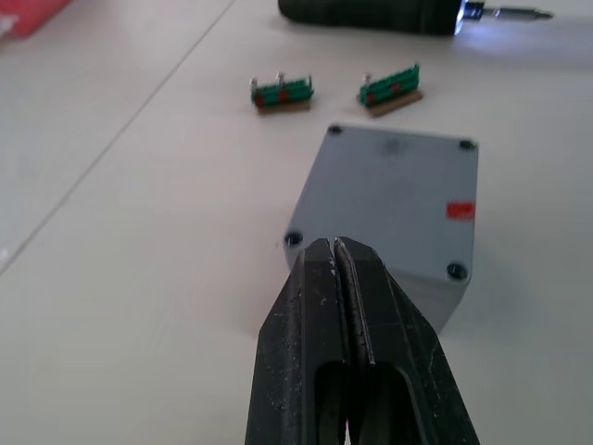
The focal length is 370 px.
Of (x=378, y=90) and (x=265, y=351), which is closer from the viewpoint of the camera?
(x=265, y=351)

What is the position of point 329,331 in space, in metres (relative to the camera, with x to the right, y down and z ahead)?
(0.006, 0.019, 0.062)

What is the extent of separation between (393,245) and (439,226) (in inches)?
0.79

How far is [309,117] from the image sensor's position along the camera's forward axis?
0.275 m

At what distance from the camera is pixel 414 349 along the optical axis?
6.0cm

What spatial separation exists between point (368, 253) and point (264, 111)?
0.225m

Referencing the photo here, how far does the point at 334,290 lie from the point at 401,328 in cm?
1.4

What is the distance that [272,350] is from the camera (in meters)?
0.061

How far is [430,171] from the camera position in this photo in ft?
0.516

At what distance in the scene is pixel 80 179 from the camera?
10.89 inches

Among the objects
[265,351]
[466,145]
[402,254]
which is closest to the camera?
[265,351]

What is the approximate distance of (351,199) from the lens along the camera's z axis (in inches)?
6.05

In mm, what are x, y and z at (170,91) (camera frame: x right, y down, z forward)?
(-110, -114, 318)

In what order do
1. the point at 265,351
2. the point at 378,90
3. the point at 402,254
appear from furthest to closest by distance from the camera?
the point at 378,90, the point at 402,254, the point at 265,351

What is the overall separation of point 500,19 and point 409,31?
0.075 m

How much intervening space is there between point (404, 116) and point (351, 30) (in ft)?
0.438

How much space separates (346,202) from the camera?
0.153 metres

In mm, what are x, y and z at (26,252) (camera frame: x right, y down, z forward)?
(-182, 21, 242)

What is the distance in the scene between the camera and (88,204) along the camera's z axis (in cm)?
26.1

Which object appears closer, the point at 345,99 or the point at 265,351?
the point at 265,351

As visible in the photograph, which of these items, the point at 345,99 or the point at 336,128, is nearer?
the point at 336,128

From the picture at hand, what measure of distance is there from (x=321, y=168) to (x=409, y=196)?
0.136 feet

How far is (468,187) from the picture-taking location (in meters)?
0.150
